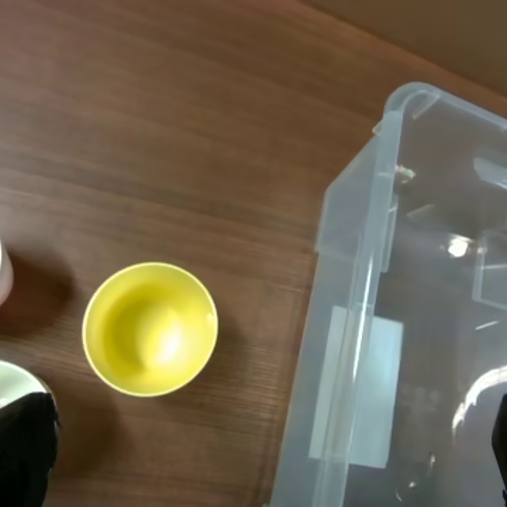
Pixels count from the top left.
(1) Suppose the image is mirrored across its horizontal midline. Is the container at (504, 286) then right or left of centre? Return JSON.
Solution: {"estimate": "right"}
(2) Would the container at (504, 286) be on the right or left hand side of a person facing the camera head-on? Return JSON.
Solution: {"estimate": "left"}
